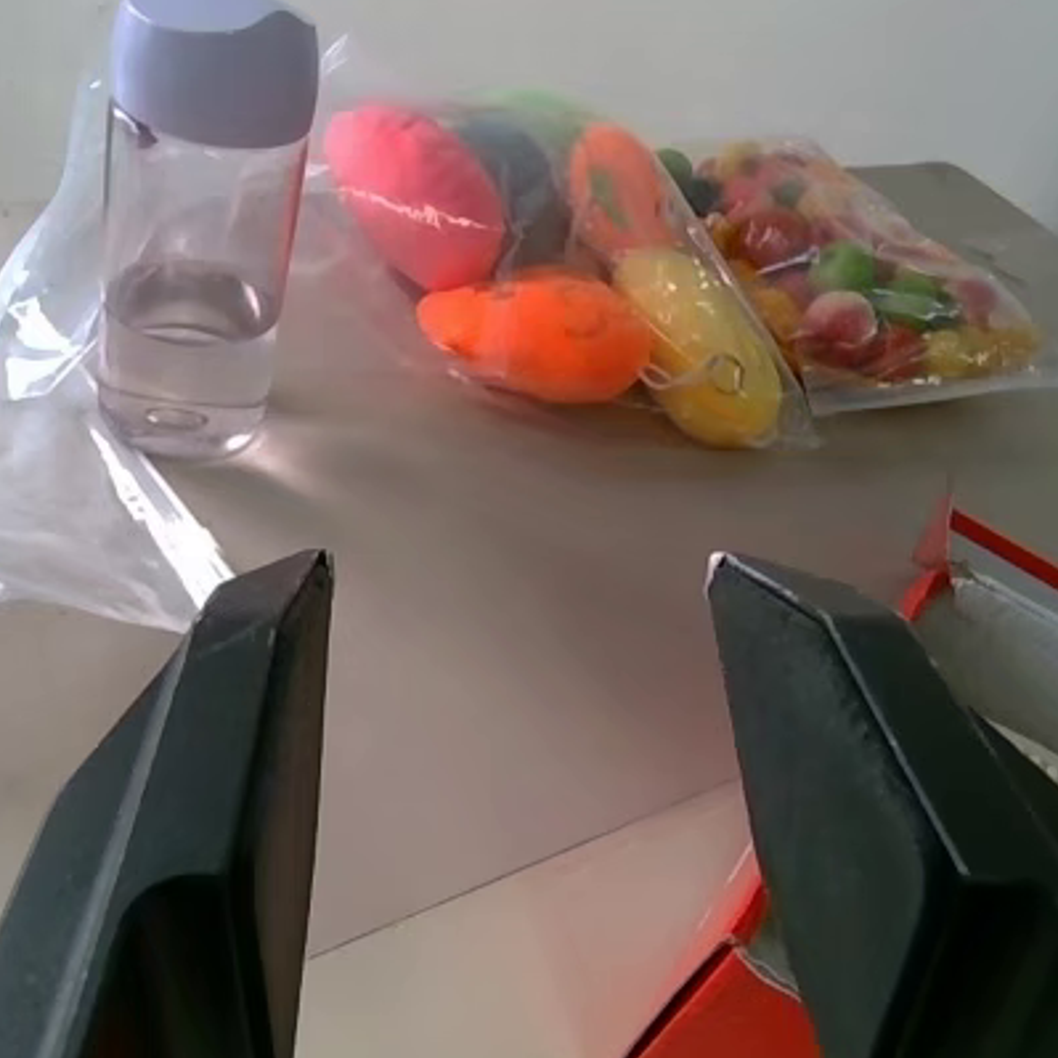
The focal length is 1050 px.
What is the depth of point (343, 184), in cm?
37.9
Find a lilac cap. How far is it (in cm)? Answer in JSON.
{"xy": [216, 64], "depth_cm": 25.6}
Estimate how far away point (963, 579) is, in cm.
26.7
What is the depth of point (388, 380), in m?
0.383
